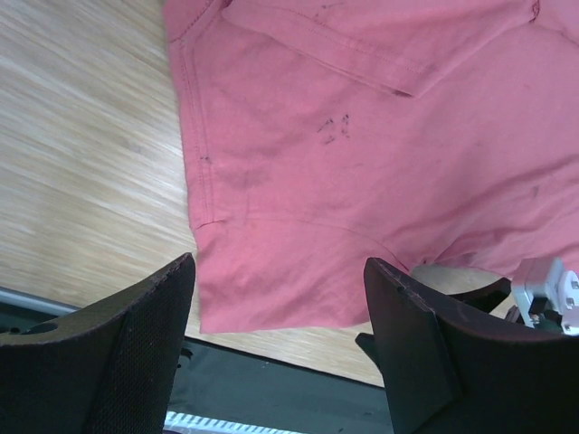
The estimated distance from the shirt seen at (362, 136) to the surface at (377, 382) is 34.4 cm.
The surface at (313, 158) has a depth from the camera of 28.5 cm.
The shirt seen at (362, 136) sits 28.5 cm from the camera.
Relative to the camera, the surface at (377, 382) sits at a depth of 47.0 cm.
